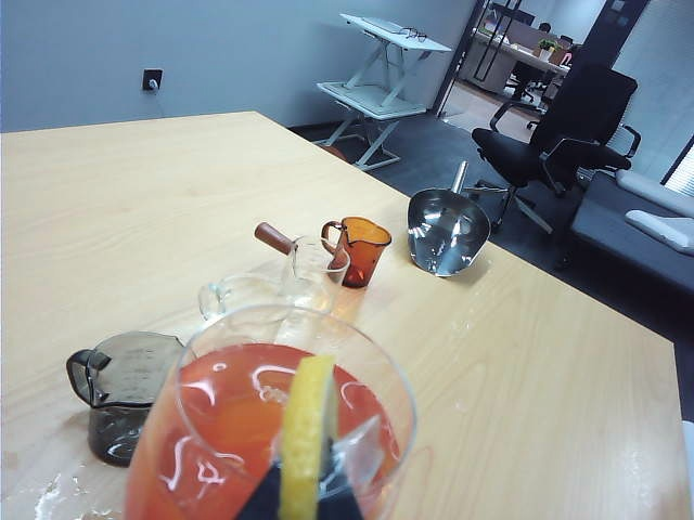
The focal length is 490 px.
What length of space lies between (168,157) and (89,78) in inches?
57.03

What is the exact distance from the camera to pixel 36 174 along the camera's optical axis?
52.5 cm

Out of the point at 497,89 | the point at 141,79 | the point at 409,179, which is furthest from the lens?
the point at 497,89

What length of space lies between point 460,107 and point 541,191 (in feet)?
6.801

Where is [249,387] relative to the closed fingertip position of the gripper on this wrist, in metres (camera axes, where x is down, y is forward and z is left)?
(-0.001, 0.050, 0.022)

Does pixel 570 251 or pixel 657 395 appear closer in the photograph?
pixel 657 395

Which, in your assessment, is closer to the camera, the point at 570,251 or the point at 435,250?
the point at 435,250

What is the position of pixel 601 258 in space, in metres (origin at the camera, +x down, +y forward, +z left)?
(-0.016, 2.723, -1.349)

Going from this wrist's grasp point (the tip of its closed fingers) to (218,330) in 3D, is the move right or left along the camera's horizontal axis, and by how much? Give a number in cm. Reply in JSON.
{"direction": "left", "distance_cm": 3.3}

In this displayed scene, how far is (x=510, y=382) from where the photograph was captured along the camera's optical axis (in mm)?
499

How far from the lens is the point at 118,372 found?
309mm

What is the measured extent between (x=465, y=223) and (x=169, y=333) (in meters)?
0.447

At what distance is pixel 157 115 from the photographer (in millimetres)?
2136

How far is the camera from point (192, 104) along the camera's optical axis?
2.260m

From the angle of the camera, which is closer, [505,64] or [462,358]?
[462,358]

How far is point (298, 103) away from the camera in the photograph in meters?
2.913

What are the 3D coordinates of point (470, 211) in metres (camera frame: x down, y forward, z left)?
(-0.073, 0.722, -0.167)

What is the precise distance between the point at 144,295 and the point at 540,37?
18.935 ft

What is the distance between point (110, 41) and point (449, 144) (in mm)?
2754

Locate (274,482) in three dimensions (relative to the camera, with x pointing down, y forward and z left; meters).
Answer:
(0.037, 0.082, 0.013)

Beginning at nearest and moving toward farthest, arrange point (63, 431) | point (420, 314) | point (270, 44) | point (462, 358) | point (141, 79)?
point (63, 431), point (462, 358), point (420, 314), point (141, 79), point (270, 44)

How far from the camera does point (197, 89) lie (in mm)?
2237

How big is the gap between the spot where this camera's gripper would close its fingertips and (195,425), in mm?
48

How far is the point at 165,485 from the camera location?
0.116 m

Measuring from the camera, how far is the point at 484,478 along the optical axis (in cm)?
38.6

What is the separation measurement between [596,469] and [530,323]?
20.7 centimetres

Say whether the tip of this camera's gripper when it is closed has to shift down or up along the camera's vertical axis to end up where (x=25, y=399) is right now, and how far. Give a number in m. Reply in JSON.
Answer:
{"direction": "down", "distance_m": 0.050}
